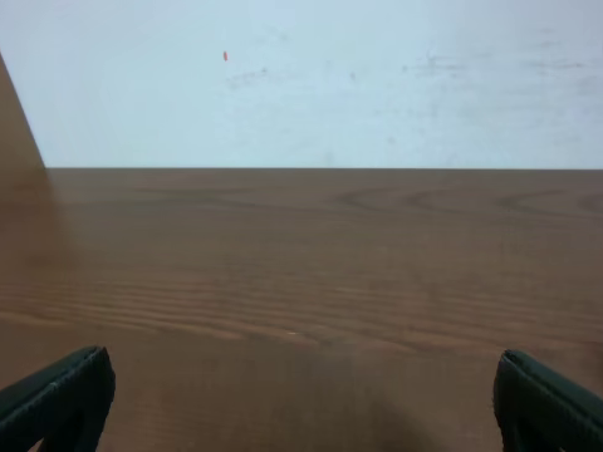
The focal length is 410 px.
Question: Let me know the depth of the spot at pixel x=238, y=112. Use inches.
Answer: 23.2

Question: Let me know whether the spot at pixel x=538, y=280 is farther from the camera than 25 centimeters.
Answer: Yes.

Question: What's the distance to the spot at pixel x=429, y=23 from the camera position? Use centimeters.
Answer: 49.3

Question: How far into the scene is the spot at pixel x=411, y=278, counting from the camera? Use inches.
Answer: 15.2

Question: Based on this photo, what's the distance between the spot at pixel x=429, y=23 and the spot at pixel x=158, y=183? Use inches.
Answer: 16.8

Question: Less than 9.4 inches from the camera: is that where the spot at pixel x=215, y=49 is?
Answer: No.

